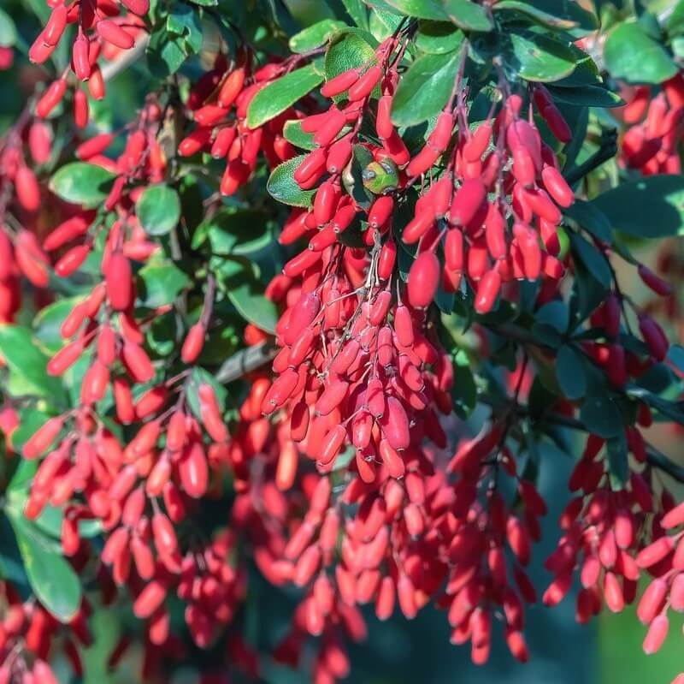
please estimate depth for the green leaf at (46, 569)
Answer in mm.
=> Approximately 339 mm.
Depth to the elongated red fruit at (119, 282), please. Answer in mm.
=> Approximately 292 mm.
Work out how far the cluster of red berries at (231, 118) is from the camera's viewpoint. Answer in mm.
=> Approximately 297 mm.
